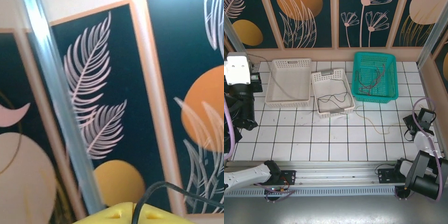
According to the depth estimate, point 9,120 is 0.535 m from the camera.
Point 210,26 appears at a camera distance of 0.561 m.
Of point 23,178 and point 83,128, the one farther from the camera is point 83,128.
